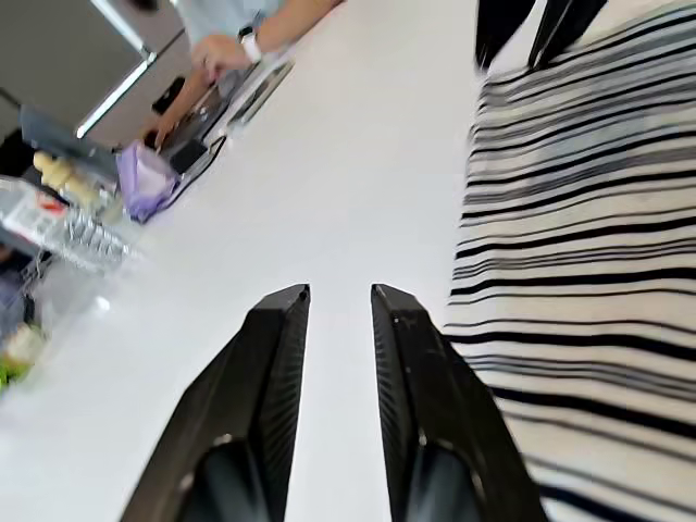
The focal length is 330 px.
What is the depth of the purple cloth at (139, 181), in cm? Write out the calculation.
True size ≈ 11.2 cm
Edge pixels: (122, 197), (165, 160)
Size in pixels = √((165 − 122)² + (197 − 160)²) = 57 px
Distance = focal length × true size ÷ size in pixels = 330 × 11.2 ÷ 57 = 64.8 cm
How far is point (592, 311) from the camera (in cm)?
13.1
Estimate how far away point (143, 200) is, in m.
0.619
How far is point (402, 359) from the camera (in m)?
0.064
